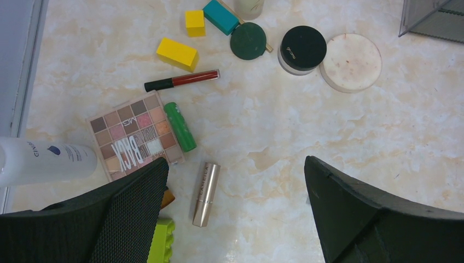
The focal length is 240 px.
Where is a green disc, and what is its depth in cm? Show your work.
Position in the image: (248, 35)
Edges: (248, 22), (248, 59)
Apparent size = 59 - 22 = 37 px
Real size ≈ 5.3 cm
Distance from the camera = focal length × real size / apparent size = 240 × 5.3 / 37 = 34.4 cm
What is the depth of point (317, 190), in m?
0.125
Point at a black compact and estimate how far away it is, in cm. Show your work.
Position in the image: (303, 46)
Edges: (294, 75), (310, 27)
Apparent size = √((310 - 294)² + (75 - 27)²) = 51 px
Real size ≈ 6.7 cm
Distance from the camera = focal length × real size / apparent size = 240 × 6.7 / 51 = 31.5 cm
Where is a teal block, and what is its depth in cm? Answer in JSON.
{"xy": [218, 15], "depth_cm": 33.5}
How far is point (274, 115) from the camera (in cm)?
33.3
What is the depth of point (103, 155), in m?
0.309
